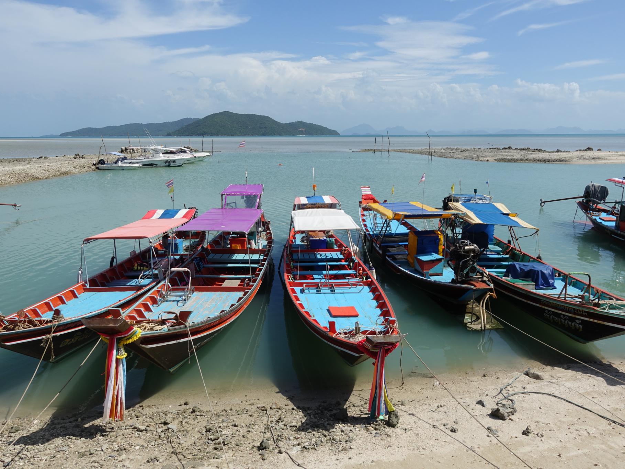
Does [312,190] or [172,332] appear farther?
[312,190]

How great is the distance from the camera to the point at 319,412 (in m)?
8.40

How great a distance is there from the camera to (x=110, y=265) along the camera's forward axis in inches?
655

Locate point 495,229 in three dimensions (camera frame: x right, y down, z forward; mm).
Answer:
(11880, -348, 25159)

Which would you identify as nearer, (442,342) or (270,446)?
(270,446)

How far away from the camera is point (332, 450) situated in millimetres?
7080

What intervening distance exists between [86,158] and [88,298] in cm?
6570

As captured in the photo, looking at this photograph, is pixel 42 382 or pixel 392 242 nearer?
pixel 42 382

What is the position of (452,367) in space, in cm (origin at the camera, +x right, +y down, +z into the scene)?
(376, 359, 1043)

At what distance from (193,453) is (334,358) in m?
4.62

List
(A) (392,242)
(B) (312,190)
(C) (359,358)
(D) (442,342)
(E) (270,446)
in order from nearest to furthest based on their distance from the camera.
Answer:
1. (E) (270,446)
2. (C) (359,358)
3. (D) (442,342)
4. (A) (392,242)
5. (B) (312,190)

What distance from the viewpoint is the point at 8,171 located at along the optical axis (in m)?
43.9

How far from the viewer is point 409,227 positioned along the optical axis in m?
19.0

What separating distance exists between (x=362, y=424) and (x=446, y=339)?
5.10 metres

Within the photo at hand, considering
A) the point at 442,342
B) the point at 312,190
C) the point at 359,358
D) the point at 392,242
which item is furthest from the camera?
the point at 312,190

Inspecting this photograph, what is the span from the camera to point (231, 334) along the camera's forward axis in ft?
40.0

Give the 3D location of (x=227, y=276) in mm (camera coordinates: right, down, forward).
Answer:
(-2938, 1446, 13444)

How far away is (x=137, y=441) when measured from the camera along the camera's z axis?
7.39 m

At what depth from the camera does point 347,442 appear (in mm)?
7329

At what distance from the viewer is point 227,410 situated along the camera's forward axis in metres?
8.57

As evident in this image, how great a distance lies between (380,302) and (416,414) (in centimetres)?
345

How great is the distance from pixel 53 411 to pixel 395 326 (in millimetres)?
8051

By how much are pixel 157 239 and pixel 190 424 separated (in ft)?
27.4
